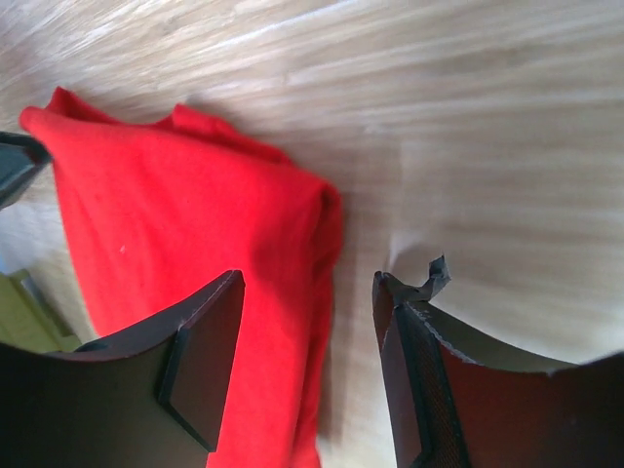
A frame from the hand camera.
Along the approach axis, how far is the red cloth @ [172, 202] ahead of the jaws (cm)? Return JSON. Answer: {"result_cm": 4.3}
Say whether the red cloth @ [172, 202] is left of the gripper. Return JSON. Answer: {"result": true}
